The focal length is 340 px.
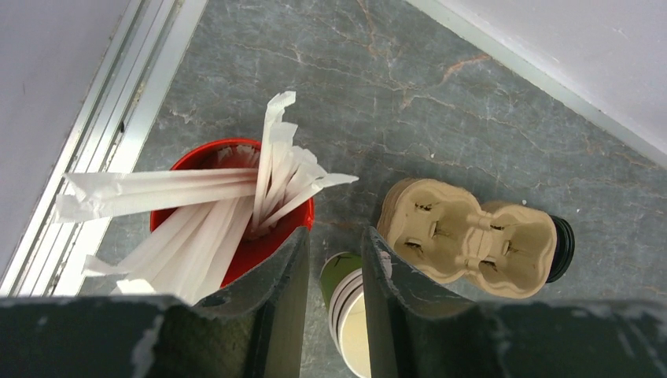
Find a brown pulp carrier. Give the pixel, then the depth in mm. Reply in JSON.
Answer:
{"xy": [465, 237], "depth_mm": 369}

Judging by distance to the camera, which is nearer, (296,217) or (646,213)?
(296,217)

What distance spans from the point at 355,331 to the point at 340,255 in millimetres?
134

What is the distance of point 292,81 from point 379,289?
1.098 ft

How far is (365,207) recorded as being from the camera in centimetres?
41.3

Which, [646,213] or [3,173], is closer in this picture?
[3,173]

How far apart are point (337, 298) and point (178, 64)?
0.928 ft

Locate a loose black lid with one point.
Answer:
(561, 248)

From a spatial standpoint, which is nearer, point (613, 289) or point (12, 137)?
point (12, 137)

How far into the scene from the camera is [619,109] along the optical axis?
47.9 centimetres

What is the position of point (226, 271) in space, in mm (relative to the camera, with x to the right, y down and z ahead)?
(-75, 54, 228)

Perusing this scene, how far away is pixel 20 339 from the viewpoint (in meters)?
0.032

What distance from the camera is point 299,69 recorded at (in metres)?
0.379

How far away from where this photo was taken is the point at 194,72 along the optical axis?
35.3 cm

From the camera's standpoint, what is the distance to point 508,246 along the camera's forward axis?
0.431 metres

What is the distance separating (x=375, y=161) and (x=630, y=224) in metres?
0.434

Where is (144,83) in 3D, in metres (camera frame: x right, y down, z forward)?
(-0.204, -0.111, 0.354)

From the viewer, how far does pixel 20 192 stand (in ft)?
1.093

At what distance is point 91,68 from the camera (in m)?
0.360
